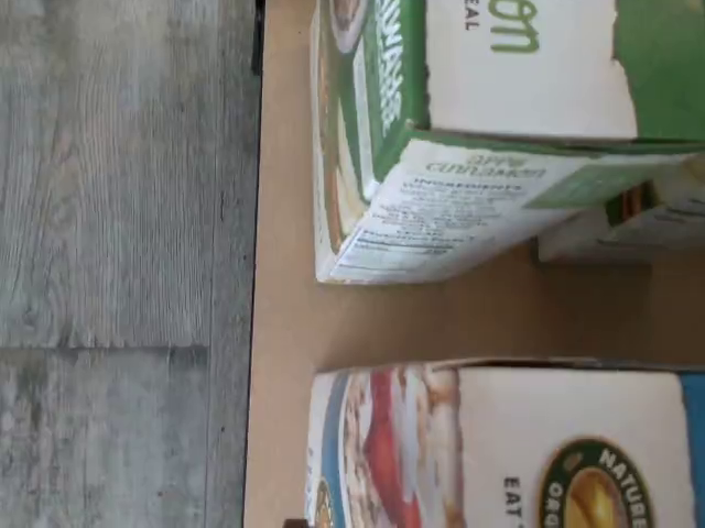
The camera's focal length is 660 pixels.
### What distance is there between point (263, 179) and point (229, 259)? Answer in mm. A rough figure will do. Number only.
85

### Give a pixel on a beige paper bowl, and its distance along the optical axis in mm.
Not in frame.

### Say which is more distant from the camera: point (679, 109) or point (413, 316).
point (413, 316)

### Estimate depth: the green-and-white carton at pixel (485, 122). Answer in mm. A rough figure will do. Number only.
124

